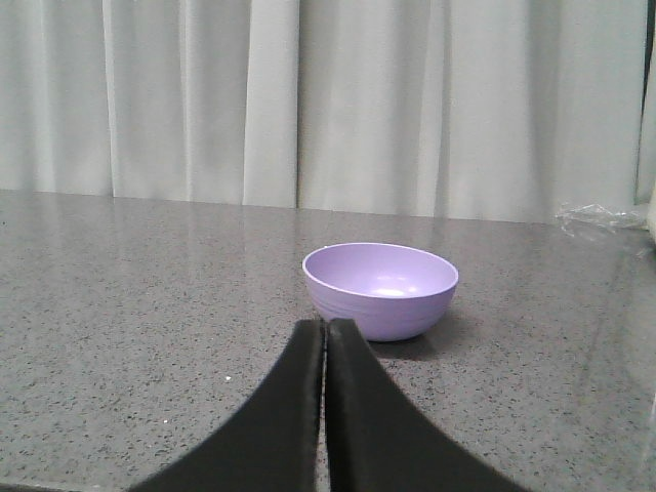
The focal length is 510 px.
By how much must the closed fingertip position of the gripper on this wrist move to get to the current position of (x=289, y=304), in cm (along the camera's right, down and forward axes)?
(-3.7, 4.2, 37.4)

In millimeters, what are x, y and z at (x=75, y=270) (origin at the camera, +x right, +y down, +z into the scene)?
(-275, 43, 562)

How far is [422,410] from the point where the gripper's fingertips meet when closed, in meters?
0.25

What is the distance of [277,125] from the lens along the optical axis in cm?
83.6

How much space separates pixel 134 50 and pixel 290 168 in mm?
311

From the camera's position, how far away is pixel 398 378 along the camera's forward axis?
0.38 m

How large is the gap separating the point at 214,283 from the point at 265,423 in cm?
47.9

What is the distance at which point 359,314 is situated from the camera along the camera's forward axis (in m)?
0.39

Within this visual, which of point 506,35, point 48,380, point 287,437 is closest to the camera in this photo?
point 287,437

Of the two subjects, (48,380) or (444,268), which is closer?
(48,380)

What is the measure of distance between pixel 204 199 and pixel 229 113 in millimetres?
155

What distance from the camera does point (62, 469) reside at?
279 mm

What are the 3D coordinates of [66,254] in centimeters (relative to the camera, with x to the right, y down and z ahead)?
(-30.8, 2.9, 60.9)

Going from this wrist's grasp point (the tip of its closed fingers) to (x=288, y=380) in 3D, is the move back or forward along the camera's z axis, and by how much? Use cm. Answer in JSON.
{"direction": "back", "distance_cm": 3.2}

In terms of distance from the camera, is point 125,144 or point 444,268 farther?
point 125,144

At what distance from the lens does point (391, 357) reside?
0.41 metres

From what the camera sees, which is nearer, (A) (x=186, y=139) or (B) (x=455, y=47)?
(B) (x=455, y=47)

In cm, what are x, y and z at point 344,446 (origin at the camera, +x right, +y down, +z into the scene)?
(0.2, 3.2, 7.6)

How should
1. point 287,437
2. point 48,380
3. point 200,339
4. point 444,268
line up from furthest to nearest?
1. point 444,268
2. point 200,339
3. point 48,380
4. point 287,437

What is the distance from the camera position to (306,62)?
2.714 ft

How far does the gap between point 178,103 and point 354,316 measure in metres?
0.61

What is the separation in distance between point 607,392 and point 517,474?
12.9cm

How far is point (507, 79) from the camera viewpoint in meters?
0.80

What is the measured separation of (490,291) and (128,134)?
0.64 m

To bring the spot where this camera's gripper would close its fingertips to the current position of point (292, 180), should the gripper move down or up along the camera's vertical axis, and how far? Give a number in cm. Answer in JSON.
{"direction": "up", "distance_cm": 11.3}

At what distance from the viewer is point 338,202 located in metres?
0.88

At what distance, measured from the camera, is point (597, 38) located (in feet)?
2.60
